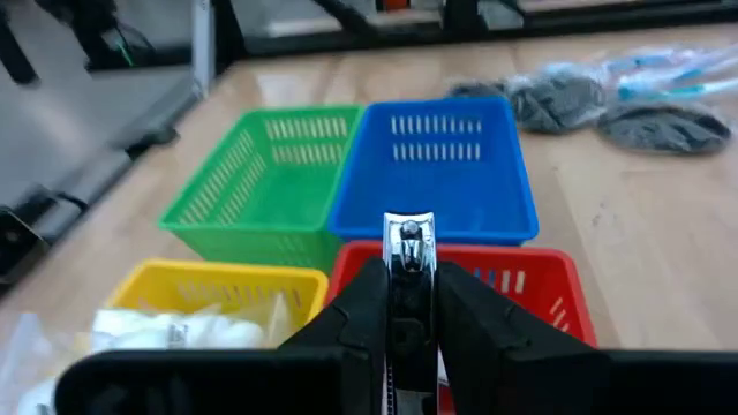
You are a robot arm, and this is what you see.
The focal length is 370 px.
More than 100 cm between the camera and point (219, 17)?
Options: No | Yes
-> No
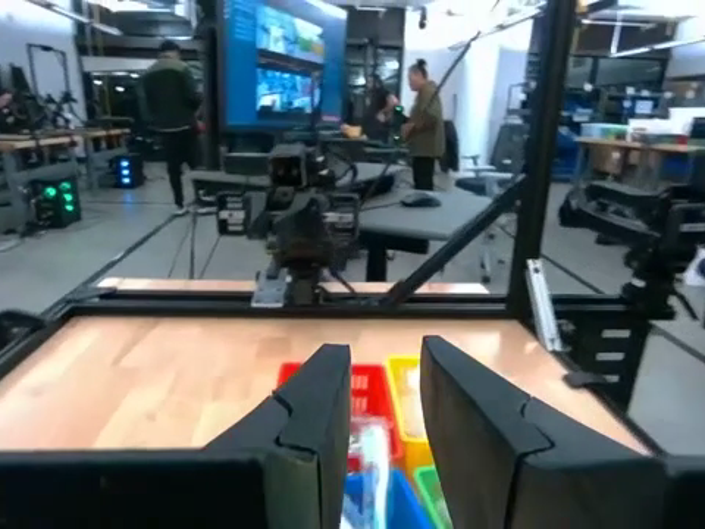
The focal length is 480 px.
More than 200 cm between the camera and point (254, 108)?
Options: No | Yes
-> No
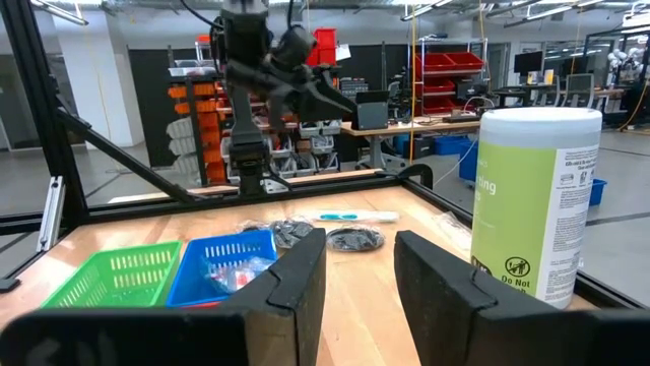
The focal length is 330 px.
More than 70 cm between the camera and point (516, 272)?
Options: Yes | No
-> No
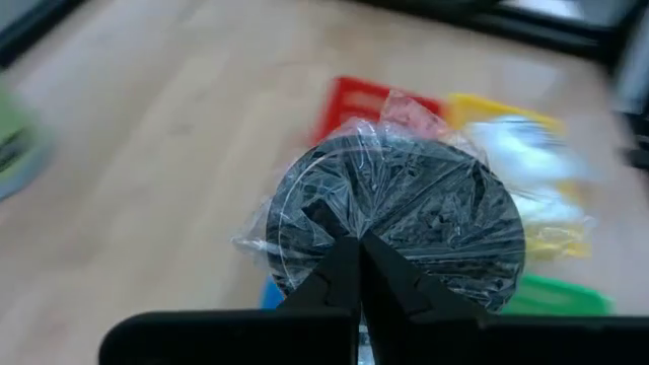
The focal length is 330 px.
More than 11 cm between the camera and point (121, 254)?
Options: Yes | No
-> Yes
